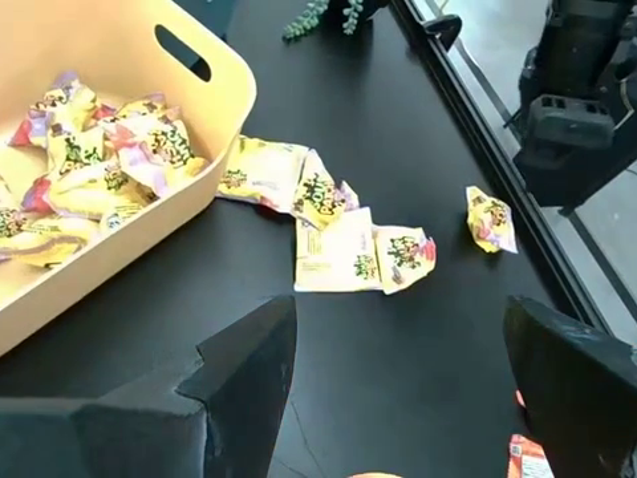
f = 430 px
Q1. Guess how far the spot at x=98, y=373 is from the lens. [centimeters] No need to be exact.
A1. 30 centimeters

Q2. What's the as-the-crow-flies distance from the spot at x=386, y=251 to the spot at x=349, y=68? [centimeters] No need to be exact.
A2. 28 centimeters

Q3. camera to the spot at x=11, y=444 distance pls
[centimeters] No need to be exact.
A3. 4 centimeters

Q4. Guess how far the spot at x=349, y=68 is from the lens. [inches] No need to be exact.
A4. 22 inches

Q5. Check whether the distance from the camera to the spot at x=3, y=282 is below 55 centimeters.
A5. Yes

